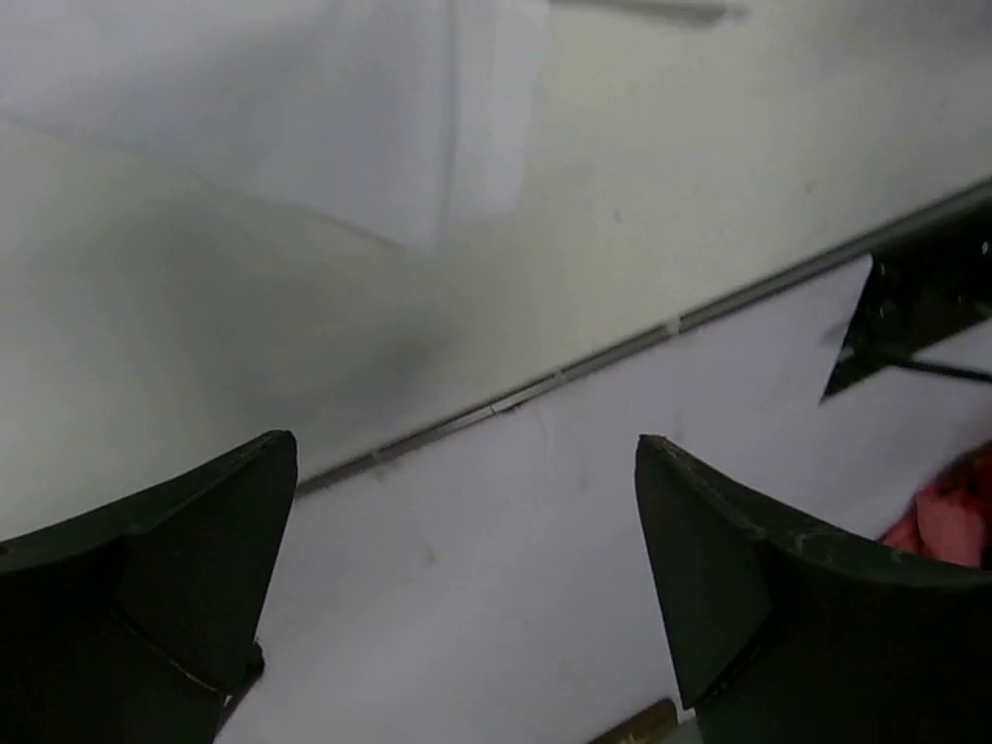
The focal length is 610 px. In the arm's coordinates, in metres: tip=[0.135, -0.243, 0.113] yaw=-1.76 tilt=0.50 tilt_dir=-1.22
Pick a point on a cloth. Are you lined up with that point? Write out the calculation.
Cloth: at (363, 112)
Where the gripper would land: (354, 277)
Gap right in the image ≈ 0.010 m
Gap up in the image ≈ 0.057 m
Image right, in the arm's axes = (cos(yaw), sin(yaw)) = (cos(-1.76), sin(-1.76)) = (-0.188, -0.982)
Image up, in the arm's axes = (-sin(yaw), cos(yaw)) = (0.982, -0.188)
Move = gap right × image right + gap up × image up = 0.010 × (-0.188, -0.982) + 0.057 × (0.982, -0.188) = (0.054, -0.021) m
Goal = tip + move = (0.135, -0.243) + (0.054, -0.021) = (0.189, -0.264) m
Distance to move = √(0.054² + (-0.021)²) = 0.058 m
Lined up (within 0.02 m)? 0.058 ≥ 0.02, so no
